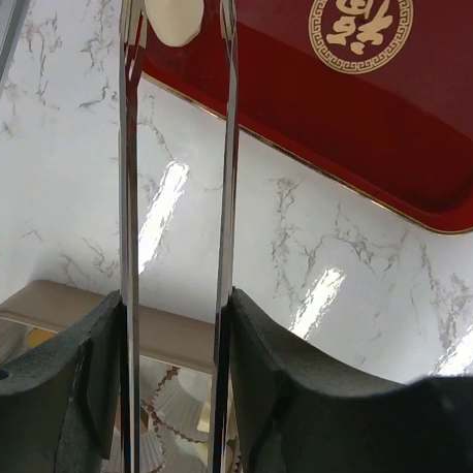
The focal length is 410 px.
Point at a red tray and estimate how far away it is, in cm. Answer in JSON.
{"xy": [399, 119], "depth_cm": 23.4}
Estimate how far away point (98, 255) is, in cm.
28.6
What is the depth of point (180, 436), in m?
0.28
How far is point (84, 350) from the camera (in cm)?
9.0
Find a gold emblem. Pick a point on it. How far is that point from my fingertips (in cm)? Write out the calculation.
Where the fingertips would meet: pixel (175, 300), depth ≈ 14.9 cm
Gold emblem: pixel (355, 35), depth ≈ 22.6 cm
Forward = object depth - fingertip depth = 22.6 - 14.9 = 7.7 cm
Right of the fingertips ≈ 10.1 cm
Down from the fingertips ≈ -13.9 cm
Total distance = sqrt(forward^2 + right^2 + down^2) = sqrt(7.7^2 + 10.1^2 + (-13.9)^2) = 18.8 cm
